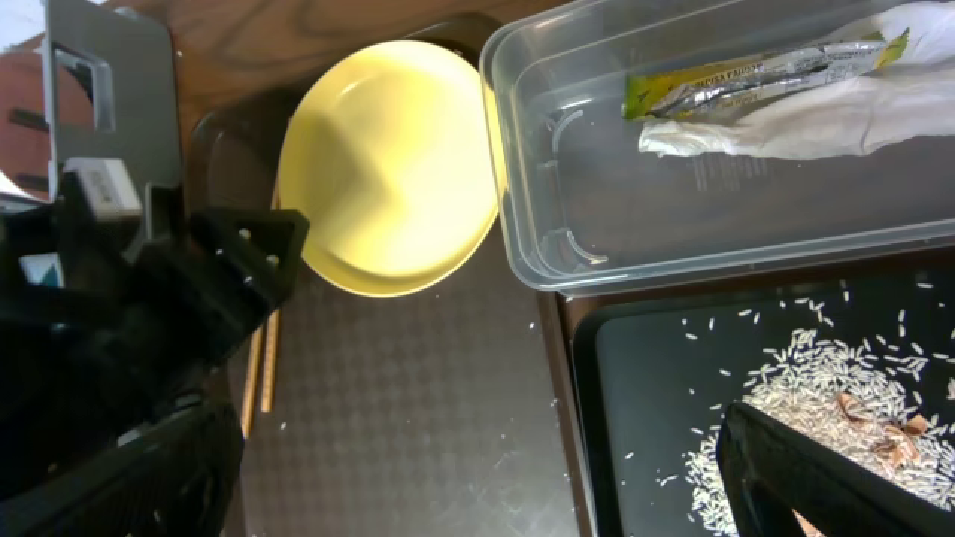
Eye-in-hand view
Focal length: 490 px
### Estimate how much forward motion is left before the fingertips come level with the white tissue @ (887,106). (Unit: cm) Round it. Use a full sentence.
The remaining forward travel before the fingers are even with the white tissue @ (887,106) is 19 centimetres.

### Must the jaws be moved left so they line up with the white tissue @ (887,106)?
nope

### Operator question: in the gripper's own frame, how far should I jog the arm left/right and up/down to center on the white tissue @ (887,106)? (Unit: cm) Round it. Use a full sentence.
Aligning the claw with the white tissue @ (887,106) in the gripper's frame takes 21 centimetres right and 4 centimetres up.

